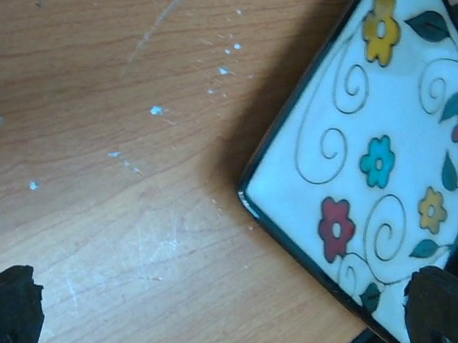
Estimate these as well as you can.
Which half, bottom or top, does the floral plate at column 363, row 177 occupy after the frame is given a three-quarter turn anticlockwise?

Bottom.

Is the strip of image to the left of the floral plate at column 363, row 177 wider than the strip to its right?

Yes.

